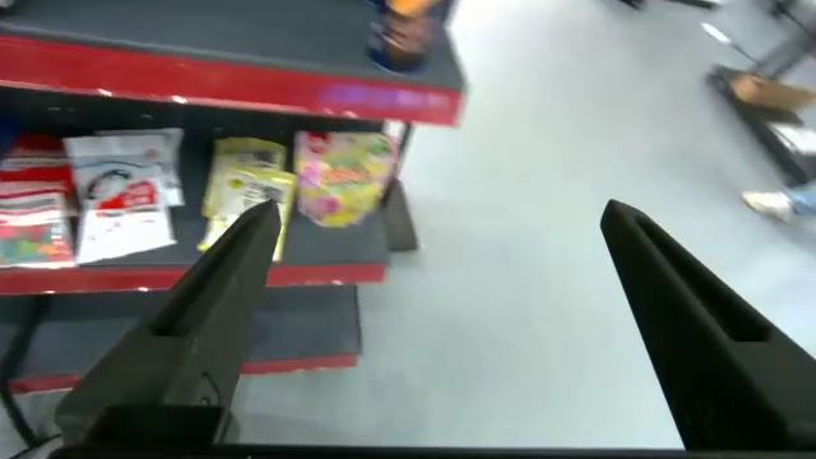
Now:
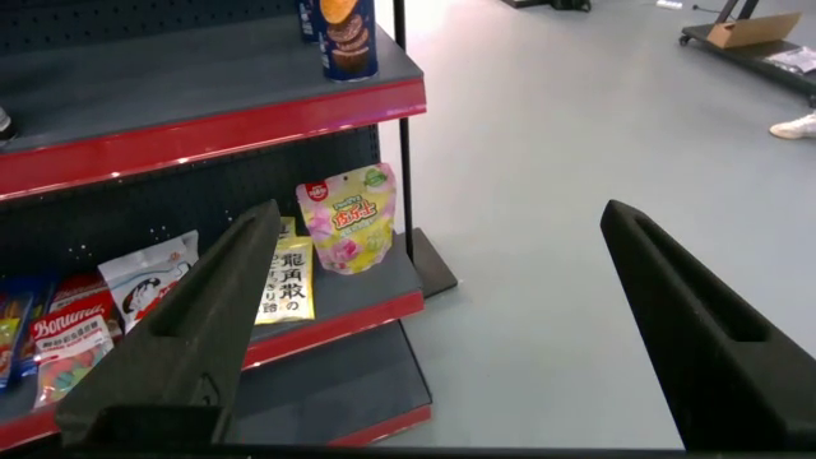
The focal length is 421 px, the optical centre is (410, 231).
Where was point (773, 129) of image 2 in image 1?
[746, 196]
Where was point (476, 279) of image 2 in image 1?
[438, 249]
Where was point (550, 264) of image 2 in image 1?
[507, 257]
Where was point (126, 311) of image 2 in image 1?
[88, 197]
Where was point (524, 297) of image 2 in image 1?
[474, 281]
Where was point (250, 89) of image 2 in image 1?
[287, 44]
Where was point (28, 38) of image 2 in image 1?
out of view
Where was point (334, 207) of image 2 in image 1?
[330, 163]
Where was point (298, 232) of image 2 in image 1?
[286, 168]
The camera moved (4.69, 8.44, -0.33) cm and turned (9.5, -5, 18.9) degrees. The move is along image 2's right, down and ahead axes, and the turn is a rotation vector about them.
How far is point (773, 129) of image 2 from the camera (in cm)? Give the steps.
Match in image 1: (746, 196)
Lens distortion: small
With the camera's turn undone = (746, 196) rotated by (-9.5, 5, -18.9) degrees = (781, 146)
Parallax in y = 146 − 129 = 17 px
Pixels from centre = 146 − 231 = -85 px
Depth = (focal length × move down − pixels from centre × move ahead) ÷ parallax = (421 × 8.44 − (-85) × (-0.33)) ÷ 17 = (3553.24 − 28.05) ÷ 17 = 3525.19 ÷ 17 = 207.4 cm
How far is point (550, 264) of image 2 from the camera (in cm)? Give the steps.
Match in image 1: (507, 257)
Lens distortion: small
With the camera's turn undone = (507, 257) rotated by (-9.5, 5, -18.9) degrees = (563, 288)
Parallax in y = 288 − 264 = 24 px
Pixels from centre = 288 − 231 = 57 px
Depth = (focal length × move down − pixels from centre × move ahead) ÷ parallax = (421 × 8.44 − 57 × (-0.33)) ÷ 24 = (3553.24 − (-18.81)) ÷ 24 = 3572.05 ÷ 24 = 148.8 cm
